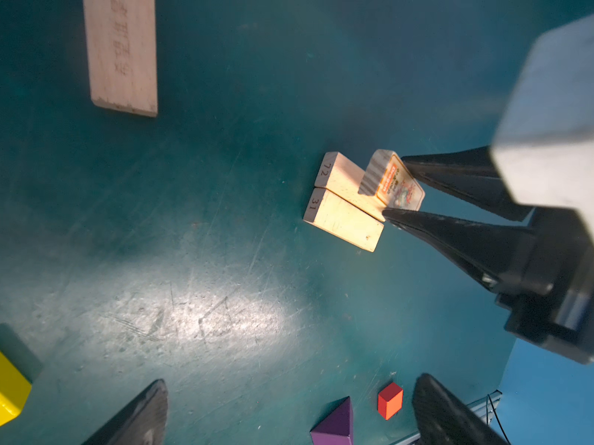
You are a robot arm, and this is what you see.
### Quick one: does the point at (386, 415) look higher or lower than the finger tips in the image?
lower

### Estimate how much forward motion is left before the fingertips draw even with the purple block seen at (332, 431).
approx. 3.5 inches

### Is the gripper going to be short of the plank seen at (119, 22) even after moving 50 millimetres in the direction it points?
yes

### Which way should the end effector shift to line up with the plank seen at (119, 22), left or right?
left

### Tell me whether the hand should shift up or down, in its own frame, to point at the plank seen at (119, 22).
up

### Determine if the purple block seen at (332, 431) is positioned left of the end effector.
no

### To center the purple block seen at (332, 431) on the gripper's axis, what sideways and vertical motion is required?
right by 1.9 inches; down by 7.6 inches

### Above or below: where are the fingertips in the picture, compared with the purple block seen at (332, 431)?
above

